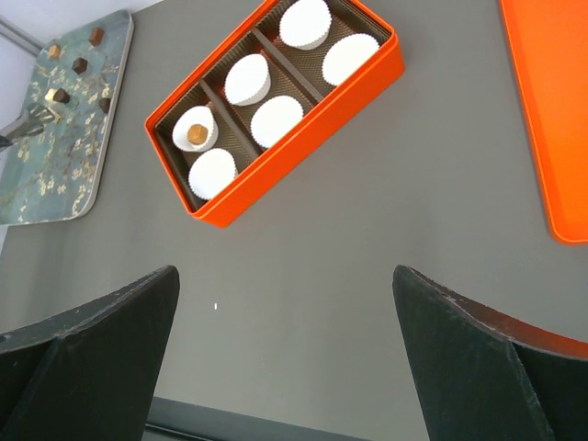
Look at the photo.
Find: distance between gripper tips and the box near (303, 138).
Approx. 304 millimetres
